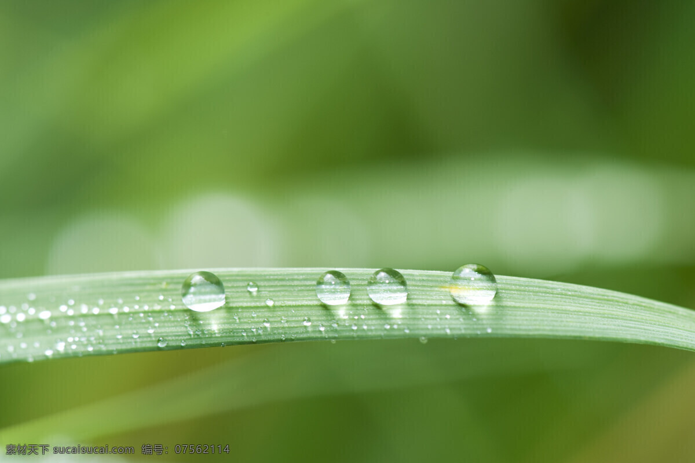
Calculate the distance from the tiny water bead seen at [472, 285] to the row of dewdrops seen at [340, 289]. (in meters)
roughly 0.009 m
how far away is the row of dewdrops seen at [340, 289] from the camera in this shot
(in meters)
roughly 0.040 m
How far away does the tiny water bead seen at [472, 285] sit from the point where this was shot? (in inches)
roughly 1.6 in
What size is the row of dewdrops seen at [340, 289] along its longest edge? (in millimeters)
roughly 20 mm
